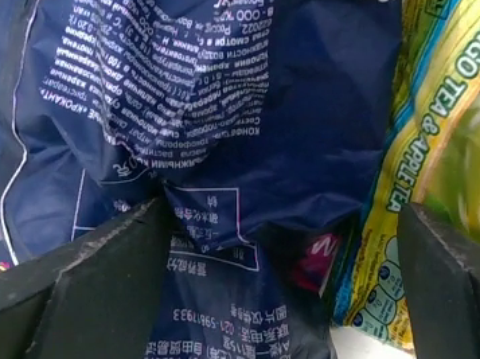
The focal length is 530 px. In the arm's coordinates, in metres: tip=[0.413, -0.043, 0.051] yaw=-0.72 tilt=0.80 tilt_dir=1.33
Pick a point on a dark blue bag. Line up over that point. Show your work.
Dark blue bag: pixel (163, 49)
Spot straight below the gripper: (281, 213)
Error right in the image: about -0.003 m
Error up in the image: about 0.046 m
Image right, in the arm's axes = (cos(yaw), sin(yaw)) = (cos(-0.72), sin(-0.72)) = (0.752, -0.659)
Image up, in the arm's axes = (-sin(yaw), cos(yaw)) = (0.659, 0.752)
Move = error right * image right + error up * image up = -0.003 * (0.752, -0.659) + 0.046 * (0.659, 0.752) = (0.028, 0.037) m
Goal = tip + move = (0.413, -0.043) + (0.028, 0.037) = (0.441, -0.006) m
Length of the move = sqrt(0.028^2 + 0.037^2) = 0.046 m
Already lined up (within 0.02 m)? 0.046 >= 0.02, so no
